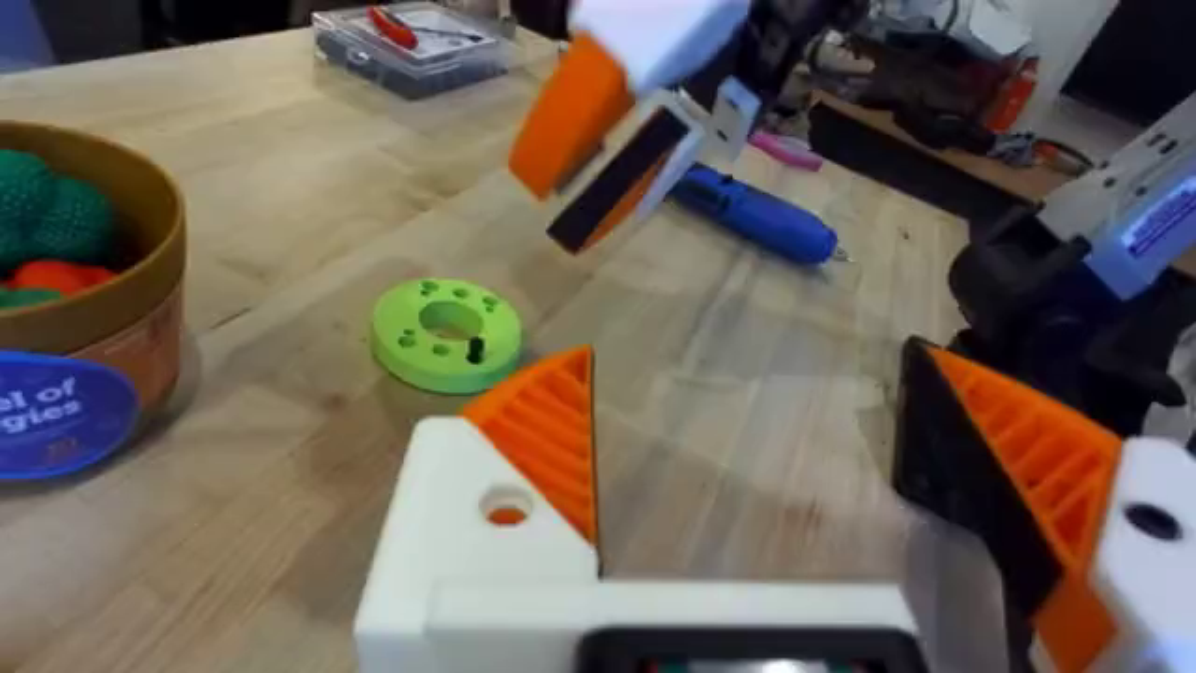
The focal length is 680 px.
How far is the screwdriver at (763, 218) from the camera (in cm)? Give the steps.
True size ~ 4.2 cm
Opposite edges: (754, 239), (774, 197)
Size in the image = sqrt((774 - 754)**2 + (239 - 197)**2) = 47 px
Distance = focal length * true size / size in the image = 680 * 4.2 / 47 = 60.8 cm
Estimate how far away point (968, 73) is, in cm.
174.2
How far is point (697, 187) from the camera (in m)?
0.646
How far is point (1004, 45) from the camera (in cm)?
166.8
